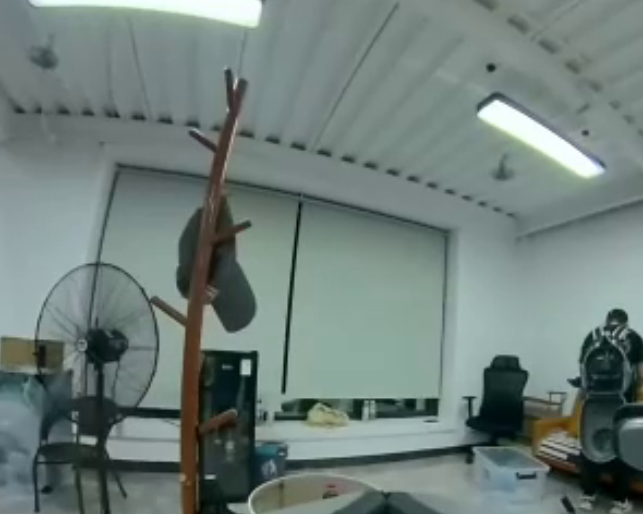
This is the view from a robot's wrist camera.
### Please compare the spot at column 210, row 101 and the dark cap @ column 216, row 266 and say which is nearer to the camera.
the dark cap @ column 216, row 266

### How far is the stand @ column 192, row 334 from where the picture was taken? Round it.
0.6 meters

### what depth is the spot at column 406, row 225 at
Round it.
3.7 meters

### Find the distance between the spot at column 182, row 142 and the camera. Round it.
3.0 meters

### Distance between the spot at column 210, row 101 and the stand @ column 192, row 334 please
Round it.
2.6 meters

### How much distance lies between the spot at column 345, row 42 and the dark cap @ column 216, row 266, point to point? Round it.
1.9 meters

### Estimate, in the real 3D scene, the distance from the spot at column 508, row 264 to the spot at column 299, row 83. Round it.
3.1 meters

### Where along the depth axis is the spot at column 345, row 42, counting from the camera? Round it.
2.0 meters

